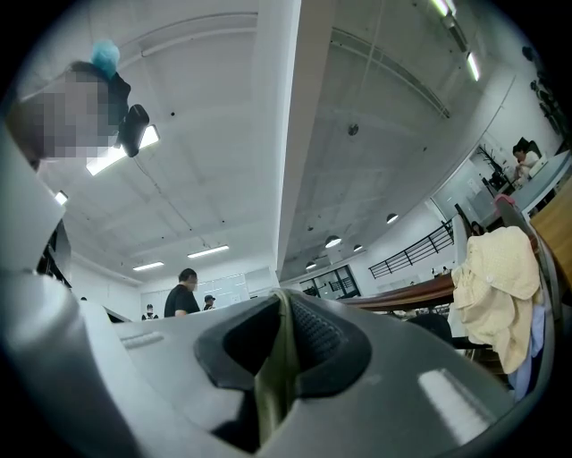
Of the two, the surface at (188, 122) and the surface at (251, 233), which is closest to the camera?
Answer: The surface at (188, 122) sits closer.
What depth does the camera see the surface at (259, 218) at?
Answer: The camera is 4.25 m from the surface at (259, 218).
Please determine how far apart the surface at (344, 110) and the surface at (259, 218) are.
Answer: I'd say 3.55 m.
